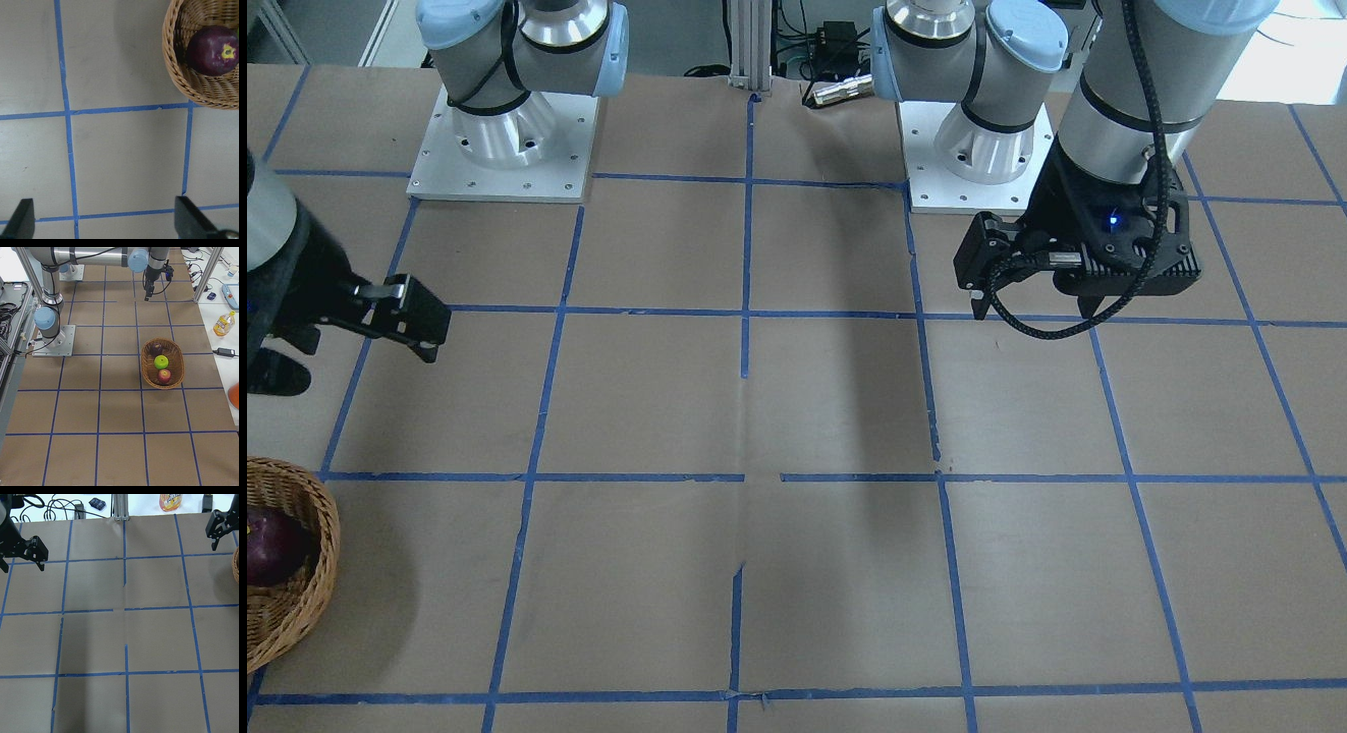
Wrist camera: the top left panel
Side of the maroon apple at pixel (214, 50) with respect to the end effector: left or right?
right
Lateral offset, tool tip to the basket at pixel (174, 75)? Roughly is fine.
right: 5 in
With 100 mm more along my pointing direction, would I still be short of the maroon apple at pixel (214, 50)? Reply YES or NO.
YES
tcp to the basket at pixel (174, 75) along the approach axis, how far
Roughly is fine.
8 in
